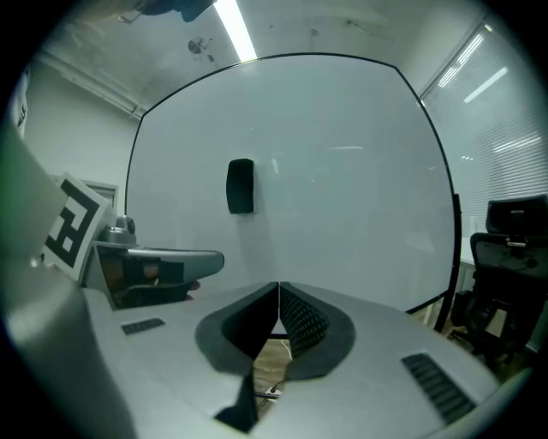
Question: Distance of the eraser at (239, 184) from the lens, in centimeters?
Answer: ~24.2cm

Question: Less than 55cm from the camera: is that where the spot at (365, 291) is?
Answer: yes

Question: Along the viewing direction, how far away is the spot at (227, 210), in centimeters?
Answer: ~28.3cm

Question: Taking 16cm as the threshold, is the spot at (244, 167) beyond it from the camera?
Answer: yes

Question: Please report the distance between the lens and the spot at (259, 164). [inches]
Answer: ~10.8in

